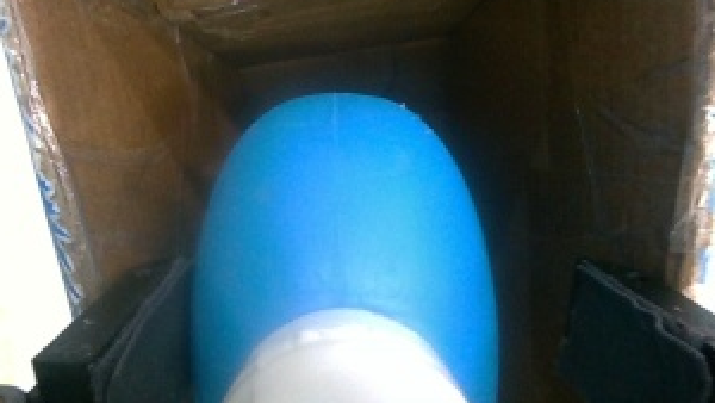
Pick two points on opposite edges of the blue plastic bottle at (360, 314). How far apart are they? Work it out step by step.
Actual size ~ 4.8 cm
Opposite edges: (194, 314), (494, 314)
Size in the image = 494 - 194 = 300 px
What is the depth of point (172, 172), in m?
0.124
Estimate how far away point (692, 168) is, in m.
0.079
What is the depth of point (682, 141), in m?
0.080
